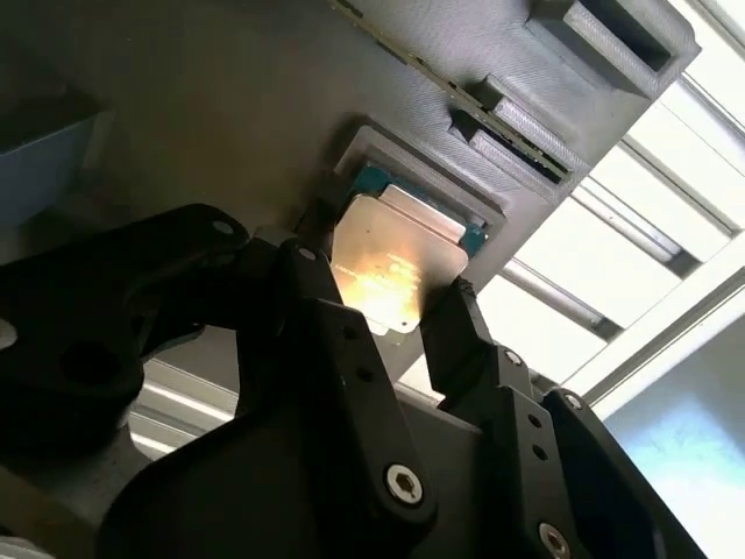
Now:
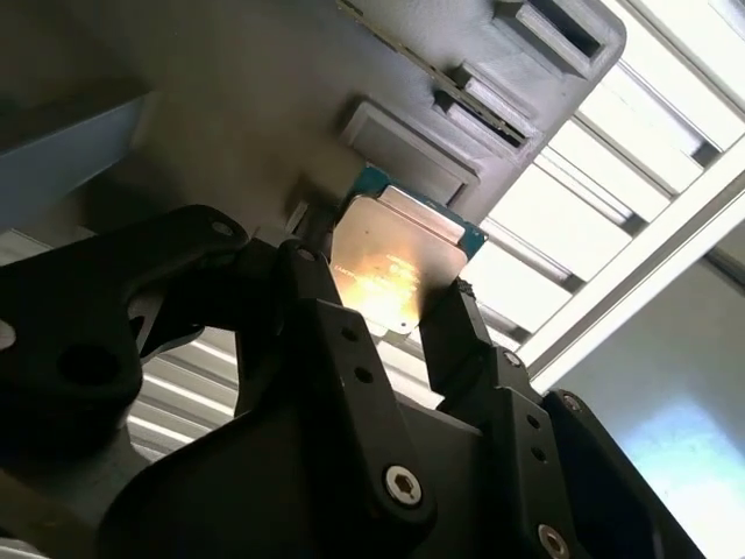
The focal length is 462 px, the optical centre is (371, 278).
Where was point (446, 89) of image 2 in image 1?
[468, 110]
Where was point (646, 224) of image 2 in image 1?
[699, 263]
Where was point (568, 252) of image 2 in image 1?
[602, 293]
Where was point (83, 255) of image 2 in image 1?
on the gripper
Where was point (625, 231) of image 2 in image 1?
[672, 270]
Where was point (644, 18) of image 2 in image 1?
[718, 22]
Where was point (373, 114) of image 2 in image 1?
[375, 141]
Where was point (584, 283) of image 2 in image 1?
[622, 330]
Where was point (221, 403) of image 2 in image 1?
hidden
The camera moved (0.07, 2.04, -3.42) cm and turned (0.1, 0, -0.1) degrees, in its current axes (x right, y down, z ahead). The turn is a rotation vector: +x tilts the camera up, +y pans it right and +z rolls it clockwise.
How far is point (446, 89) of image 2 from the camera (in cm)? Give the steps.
In image 1: (468, 110)
Lens distortion: small
With the camera's turn undone = (468, 110) rotated by (-0.1, 0, 0.1) degrees = (468, 111)
Parallax in x = 468 − 446 = 22 px
Pixels from centre = 468 − 371 = 97 px
Depth = (focal length × move right − pixels from centre × move ahead) / parallax = (462 × 0.07 − 97 × (-3.42)) / 22 = (32.34 − (-331.74)) / 22 = 364.08 / 22 = 16.5 cm
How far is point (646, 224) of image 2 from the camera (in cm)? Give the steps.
In image 1: (699, 263)
Lens distortion: small
With the camera's turn undone = (699, 263) rotated by (-0.1, 0, 0.1) degrees = (699, 264)
Parallax in x = 699 − 646 = 53 px
Pixels from centre = 699 − 371 = 328 px
Depth = (focal length × move right − pixels from centre × move ahead) / parallax = (462 × 0.07 − 328 × (-3.42)) / 53 = (32.34 − (-1121.76)) / 53 = 1154.1 / 53 = 21.8 cm
